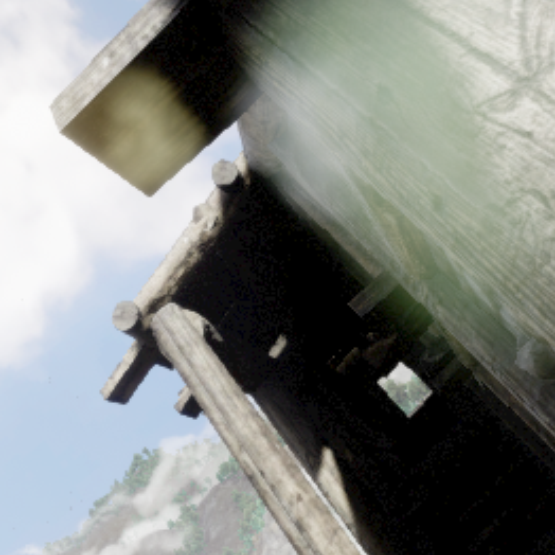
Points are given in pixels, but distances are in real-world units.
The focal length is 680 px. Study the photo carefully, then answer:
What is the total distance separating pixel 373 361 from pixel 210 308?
434 centimetres

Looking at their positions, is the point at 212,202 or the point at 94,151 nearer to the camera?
the point at 94,151

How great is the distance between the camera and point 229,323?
9575mm

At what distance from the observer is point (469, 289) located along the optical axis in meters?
3.36

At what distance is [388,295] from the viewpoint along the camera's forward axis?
4.23 m

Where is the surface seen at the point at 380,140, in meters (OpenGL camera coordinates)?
(0.22, 0.30, -1.44)

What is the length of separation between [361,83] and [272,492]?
5.50m

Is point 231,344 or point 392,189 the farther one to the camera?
point 231,344

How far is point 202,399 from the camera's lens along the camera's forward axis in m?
6.98

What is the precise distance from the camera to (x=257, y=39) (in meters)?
1.65

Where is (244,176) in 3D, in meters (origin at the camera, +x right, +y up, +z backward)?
(-0.37, 1.14, -7.49)

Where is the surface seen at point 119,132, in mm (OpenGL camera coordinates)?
(-442, 407, -1830)

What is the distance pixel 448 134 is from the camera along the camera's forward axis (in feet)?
4.30

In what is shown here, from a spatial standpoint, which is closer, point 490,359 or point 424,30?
point 424,30

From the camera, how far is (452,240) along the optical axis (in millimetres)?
1434

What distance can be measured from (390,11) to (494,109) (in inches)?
12.8

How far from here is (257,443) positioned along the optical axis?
6.64 meters

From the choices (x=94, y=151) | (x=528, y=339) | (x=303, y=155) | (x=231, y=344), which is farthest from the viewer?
(x=231, y=344)

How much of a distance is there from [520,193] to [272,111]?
2343 mm

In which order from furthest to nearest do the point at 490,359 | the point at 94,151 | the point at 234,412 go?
the point at 234,412 > the point at 490,359 > the point at 94,151

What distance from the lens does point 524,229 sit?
1.25 m

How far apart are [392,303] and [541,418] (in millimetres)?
1118

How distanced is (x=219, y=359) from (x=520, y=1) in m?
6.68
